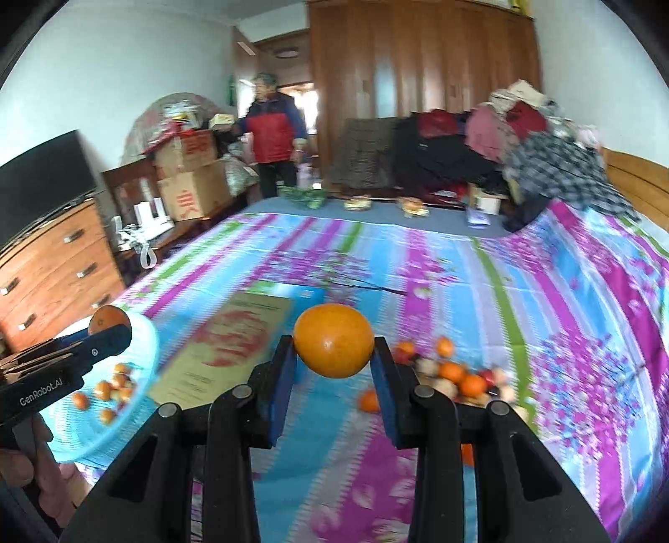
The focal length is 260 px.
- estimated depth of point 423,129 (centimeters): 129.5
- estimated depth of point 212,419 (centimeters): 6.1
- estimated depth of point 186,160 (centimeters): 136.2
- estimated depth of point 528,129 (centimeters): 95.8
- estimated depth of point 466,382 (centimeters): 34.1
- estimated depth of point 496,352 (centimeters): 42.3
